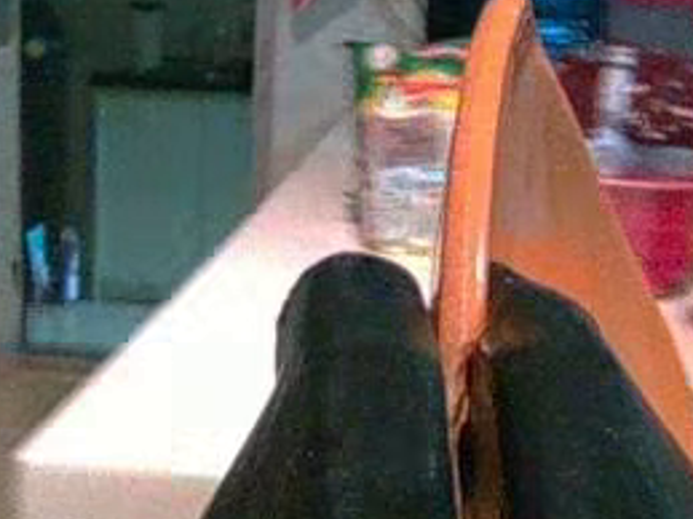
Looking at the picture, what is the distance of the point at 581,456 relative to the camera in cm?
6.8

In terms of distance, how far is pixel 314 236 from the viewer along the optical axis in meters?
0.90

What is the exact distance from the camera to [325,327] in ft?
0.27

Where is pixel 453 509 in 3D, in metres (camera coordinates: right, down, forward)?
(0.007, 0.015, 0.067)

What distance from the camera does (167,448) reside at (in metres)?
0.46

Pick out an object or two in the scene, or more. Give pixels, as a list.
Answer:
- plate (555, 242)

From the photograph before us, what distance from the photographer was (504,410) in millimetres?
75

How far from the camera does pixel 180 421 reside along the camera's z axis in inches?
19.00

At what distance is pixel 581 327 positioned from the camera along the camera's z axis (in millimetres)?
82

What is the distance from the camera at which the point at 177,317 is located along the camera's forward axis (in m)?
0.64

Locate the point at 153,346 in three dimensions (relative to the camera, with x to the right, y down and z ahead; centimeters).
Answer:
(-10.3, 4.6, 58.7)
